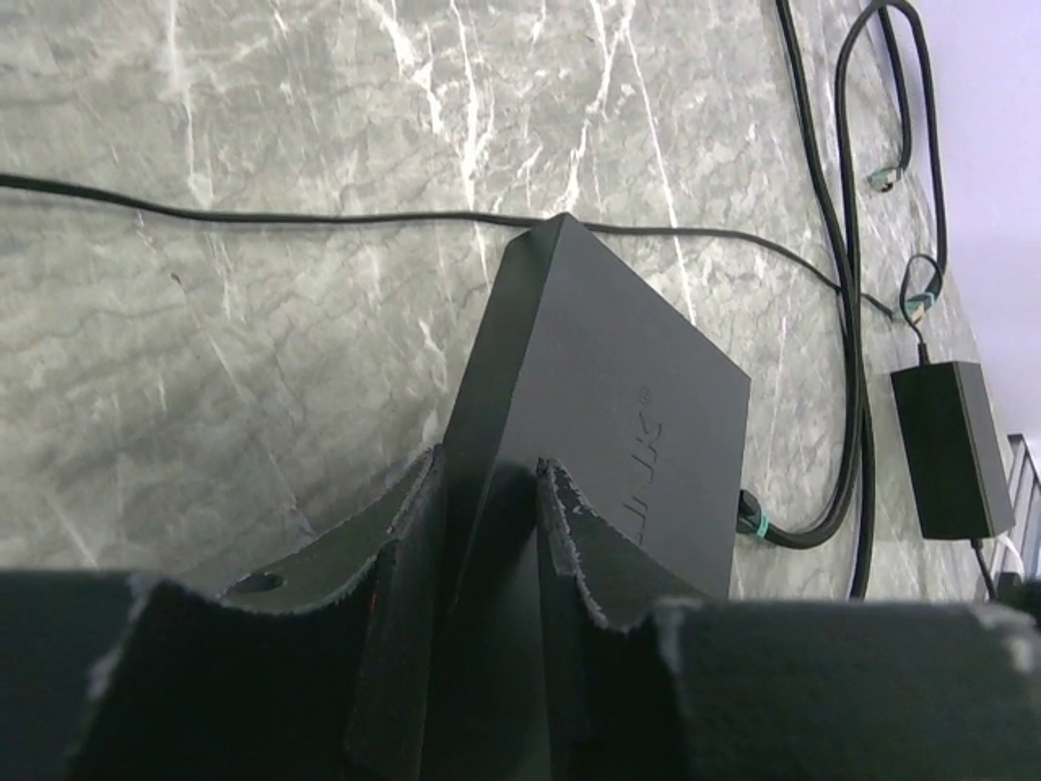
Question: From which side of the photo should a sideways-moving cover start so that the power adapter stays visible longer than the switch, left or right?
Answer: left

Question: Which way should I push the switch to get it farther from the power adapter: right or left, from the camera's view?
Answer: left

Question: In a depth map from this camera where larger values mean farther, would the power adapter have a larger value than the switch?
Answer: yes

